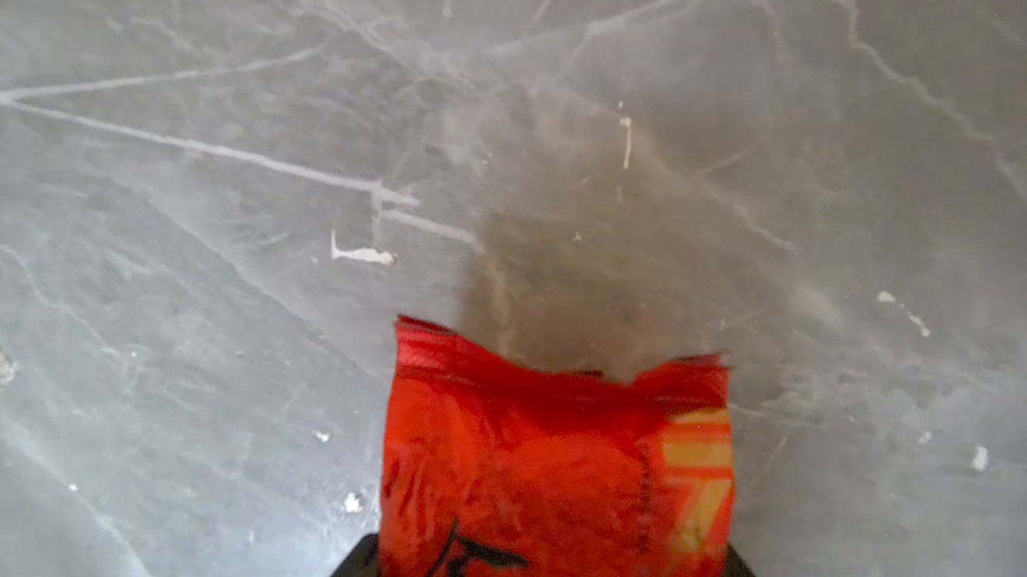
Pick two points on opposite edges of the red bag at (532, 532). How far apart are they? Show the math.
True size ≈ 5.2 cm
Edges: (382, 522), (726, 546)
Size in pixels = sqrt((726 - 382)^2 + (546 - 522)^2) = 345 px
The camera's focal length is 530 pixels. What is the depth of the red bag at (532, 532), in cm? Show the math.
Depth = focal length * true size / size in pixels = 530 * 5.2 / 345 = 8.0 cm
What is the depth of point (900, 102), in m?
0.098
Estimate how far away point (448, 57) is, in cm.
10.2
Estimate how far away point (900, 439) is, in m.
0.104
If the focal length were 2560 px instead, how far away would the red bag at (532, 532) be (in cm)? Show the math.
Depth = focal length * true size / size in pixels = 2560 * 5.2 / 345 = 38.6 cm
